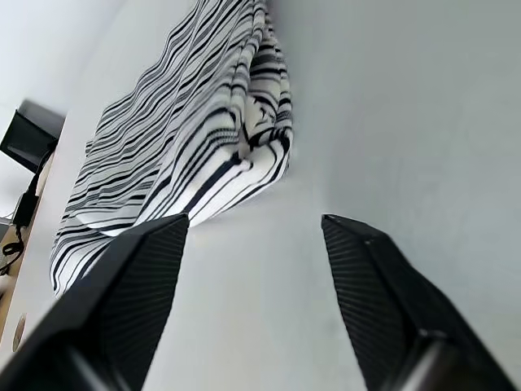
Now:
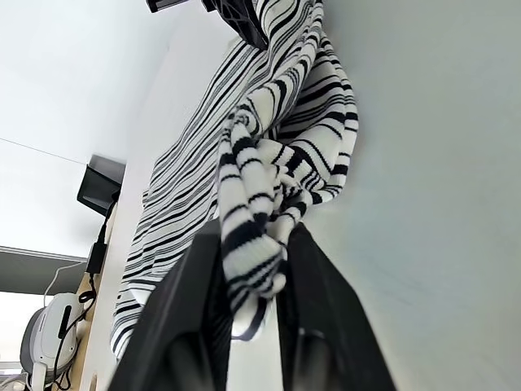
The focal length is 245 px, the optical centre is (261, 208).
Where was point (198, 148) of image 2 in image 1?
[151, 96]
